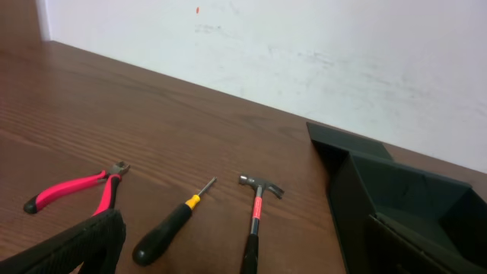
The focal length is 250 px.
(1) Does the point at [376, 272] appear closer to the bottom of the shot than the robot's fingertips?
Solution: Yes
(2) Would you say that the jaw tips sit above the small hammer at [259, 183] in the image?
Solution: No
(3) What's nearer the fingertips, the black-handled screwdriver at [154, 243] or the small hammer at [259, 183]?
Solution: The black-handled screwdriver
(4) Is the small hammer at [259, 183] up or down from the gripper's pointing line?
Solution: Down
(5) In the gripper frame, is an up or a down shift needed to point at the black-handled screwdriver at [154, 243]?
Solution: Down
